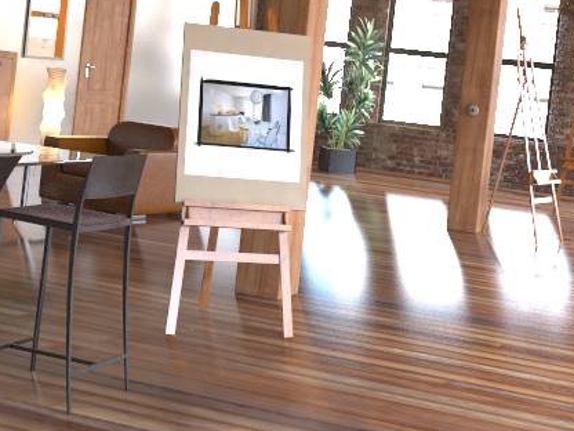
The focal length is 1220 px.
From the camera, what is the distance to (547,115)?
16.0m

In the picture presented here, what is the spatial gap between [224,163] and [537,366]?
1920mm

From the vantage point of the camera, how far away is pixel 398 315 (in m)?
7.27

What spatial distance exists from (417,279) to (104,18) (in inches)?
265

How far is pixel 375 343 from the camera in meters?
6.50

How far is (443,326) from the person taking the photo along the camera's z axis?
708cm

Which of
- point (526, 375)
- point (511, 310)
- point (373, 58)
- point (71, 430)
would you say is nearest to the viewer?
point (71, 430)

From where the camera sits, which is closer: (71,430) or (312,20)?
(71,430)

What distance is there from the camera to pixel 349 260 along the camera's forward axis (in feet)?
29.9

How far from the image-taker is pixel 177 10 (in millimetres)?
15372

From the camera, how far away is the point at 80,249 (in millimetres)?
8479

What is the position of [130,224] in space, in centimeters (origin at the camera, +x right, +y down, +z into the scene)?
(-64, 3, 514)

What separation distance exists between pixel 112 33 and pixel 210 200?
8214 mm

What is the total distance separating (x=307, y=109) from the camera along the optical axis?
6569 millimetres

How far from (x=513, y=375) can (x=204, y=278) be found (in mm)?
1838

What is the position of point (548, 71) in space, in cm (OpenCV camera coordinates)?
(346, -190, 1592)

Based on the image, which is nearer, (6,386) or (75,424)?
(75,424)

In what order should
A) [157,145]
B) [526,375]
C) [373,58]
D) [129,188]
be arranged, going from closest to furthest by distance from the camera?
[129,188] → [526,375] → [157,145] → [373,58]

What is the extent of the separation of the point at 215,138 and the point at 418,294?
2202mm

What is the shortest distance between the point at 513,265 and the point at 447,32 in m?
7.44

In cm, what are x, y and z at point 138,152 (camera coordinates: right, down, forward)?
(-119, -51, 995)

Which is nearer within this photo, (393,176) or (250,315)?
(250,315)

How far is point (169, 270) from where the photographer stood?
316 inches
